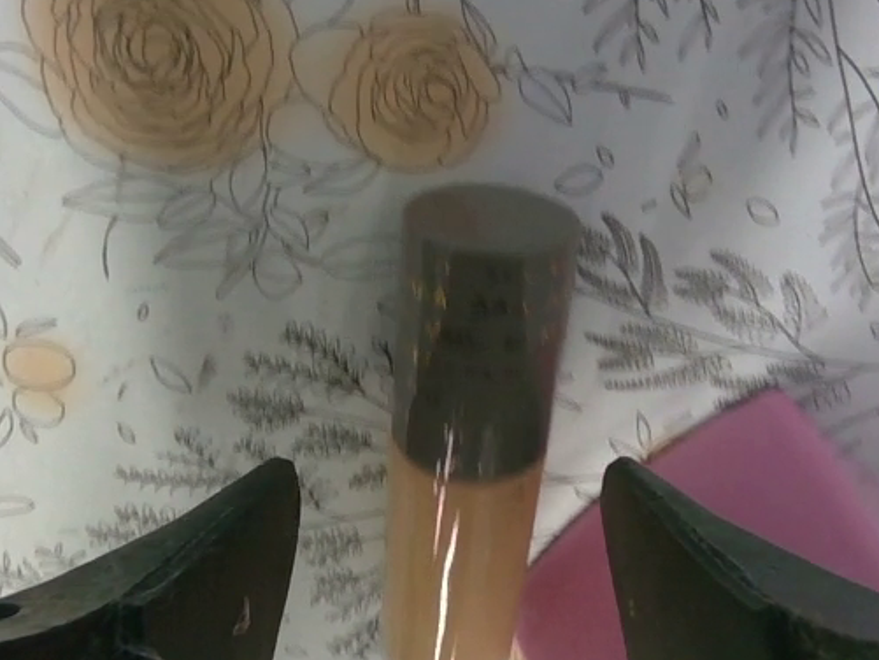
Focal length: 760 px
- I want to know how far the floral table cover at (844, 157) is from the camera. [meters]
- Depth: 0.146 meters.
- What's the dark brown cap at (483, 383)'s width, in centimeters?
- I'd say 2.8 centimeters.
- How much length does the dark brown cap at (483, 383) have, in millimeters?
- Around 52 millimeters, longest side.
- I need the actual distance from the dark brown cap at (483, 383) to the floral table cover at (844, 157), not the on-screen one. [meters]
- ~0.085 meters
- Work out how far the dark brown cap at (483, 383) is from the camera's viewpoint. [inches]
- It's 5.0 inches away.
